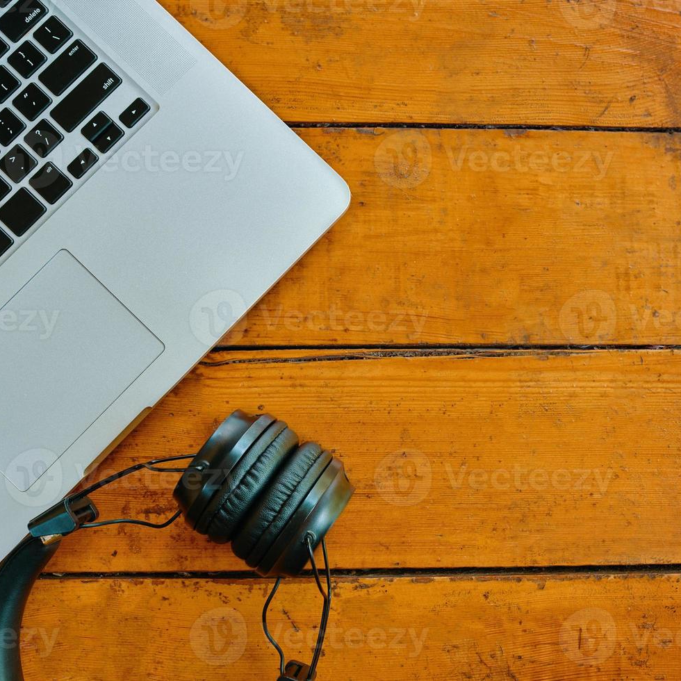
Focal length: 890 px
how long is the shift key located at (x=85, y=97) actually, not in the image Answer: Approximately 0.042m
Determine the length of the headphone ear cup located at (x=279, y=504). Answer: Approximately 0.074m
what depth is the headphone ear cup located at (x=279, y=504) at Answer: Approximately 0.478m
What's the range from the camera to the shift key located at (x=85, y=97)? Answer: Approximately 0.487m
